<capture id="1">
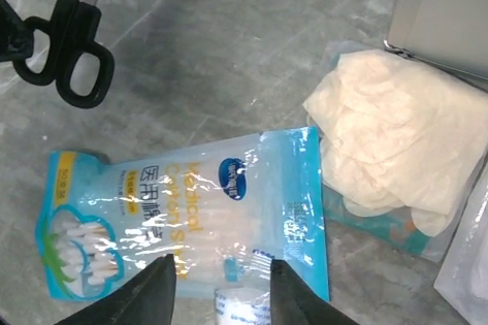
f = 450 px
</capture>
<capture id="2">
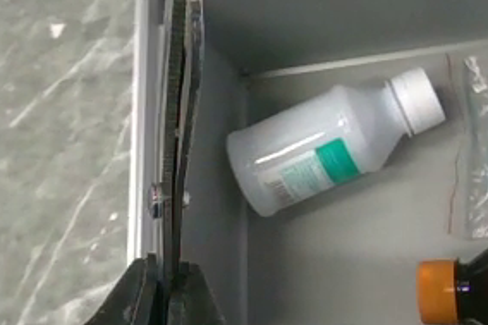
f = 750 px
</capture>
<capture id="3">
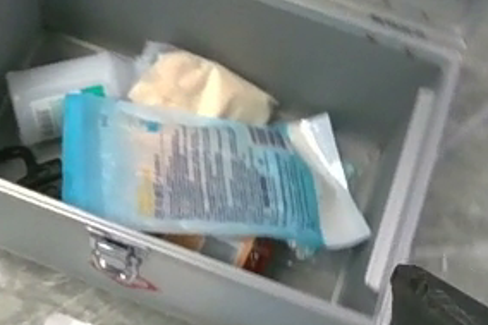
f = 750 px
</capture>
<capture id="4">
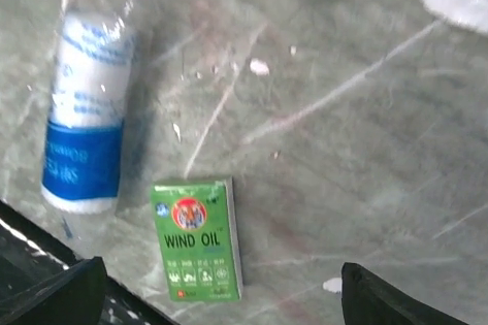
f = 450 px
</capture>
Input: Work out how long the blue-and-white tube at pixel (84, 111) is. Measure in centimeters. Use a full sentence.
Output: The real-world length of the blue-and-white tube at pixel (84, 111) comes to approximately 8 cm.
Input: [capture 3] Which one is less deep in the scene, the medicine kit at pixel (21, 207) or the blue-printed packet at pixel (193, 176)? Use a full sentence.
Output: For the medicine kit at pixel (21, 207) versus the blue-printed packet at pixel (193, 176), closer to the camera is the medicine kit.
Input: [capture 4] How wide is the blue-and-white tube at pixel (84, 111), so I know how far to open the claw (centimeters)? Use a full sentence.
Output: The blue-and-white tube at pixel (84, 111) is roughly 3 cm across.
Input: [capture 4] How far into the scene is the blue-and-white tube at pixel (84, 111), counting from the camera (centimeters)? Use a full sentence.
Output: The estimated depth of the blue-and-white tube at pixel (84, 111) from the camera is 18 cm.
